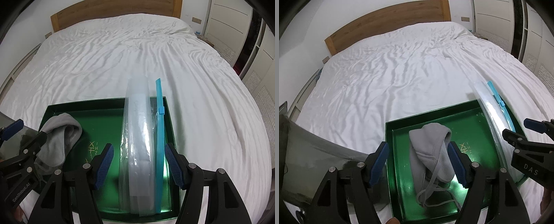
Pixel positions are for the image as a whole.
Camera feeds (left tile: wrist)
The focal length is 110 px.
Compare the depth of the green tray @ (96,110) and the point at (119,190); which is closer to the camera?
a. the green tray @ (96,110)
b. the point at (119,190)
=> b.
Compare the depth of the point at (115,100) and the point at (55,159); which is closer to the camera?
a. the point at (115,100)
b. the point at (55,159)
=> b.
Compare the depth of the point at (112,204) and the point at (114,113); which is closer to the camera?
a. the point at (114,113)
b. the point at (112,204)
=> b.
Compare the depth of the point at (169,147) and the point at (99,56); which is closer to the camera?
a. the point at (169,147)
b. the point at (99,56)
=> a.
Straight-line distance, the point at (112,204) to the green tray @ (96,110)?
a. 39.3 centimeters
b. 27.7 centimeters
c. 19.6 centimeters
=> c.
